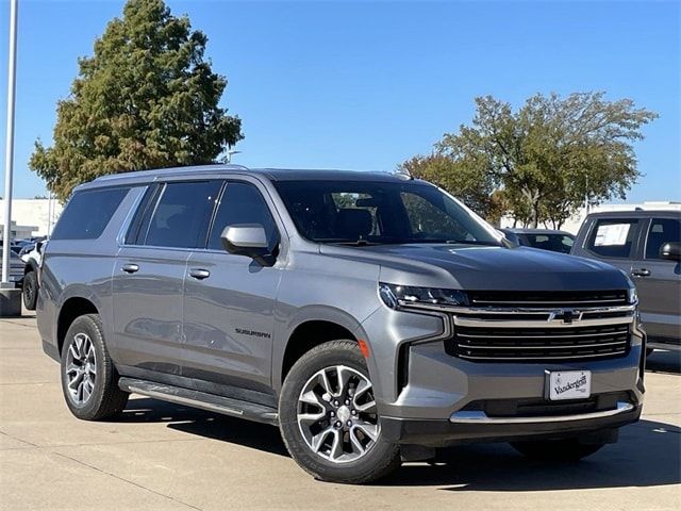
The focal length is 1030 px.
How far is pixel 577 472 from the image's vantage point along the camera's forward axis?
6.73 m

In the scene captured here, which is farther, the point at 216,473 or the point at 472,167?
the point at 472,167

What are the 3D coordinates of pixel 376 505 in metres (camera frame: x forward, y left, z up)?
(5.67, -0.20, -1.37)

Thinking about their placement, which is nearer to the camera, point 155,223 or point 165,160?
point 155,223

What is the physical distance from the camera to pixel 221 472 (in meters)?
6.47

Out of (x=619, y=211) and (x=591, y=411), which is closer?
(x=591, y=411)

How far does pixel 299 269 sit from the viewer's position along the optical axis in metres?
6.43

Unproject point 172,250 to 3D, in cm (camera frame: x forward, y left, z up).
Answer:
(751, 122, 3)

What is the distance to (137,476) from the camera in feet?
20.6

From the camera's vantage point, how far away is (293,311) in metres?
6.34

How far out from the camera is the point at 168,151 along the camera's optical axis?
142ft

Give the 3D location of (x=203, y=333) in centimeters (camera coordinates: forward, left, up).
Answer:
(703, 93, -53)

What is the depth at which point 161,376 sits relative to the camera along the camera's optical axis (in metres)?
7.54

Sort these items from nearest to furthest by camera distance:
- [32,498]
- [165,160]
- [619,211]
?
[32,498]
[619,211]
[165,160]

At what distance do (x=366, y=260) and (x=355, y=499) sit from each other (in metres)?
1.37

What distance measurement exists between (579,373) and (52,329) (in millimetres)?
4796

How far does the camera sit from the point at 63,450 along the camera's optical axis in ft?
22.9

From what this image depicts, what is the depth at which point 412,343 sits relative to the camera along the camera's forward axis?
566 cm

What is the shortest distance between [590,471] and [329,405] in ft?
6.18

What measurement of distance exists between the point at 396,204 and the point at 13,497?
3.19 m

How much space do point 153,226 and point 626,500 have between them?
158 inches

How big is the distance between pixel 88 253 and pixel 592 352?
14.0 feet

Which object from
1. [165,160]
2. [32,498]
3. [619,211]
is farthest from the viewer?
[165,160]
